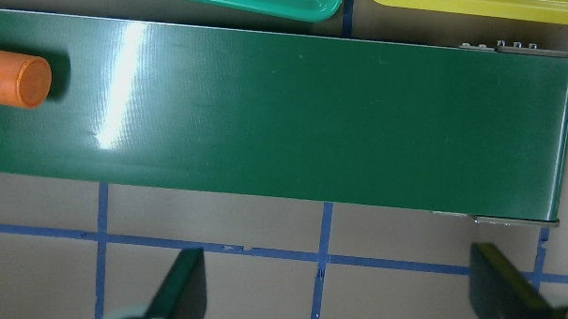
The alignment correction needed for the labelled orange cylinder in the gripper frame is 9.7 in to the left and 2.1 in up.
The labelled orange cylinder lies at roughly 14.5 in from the camera.
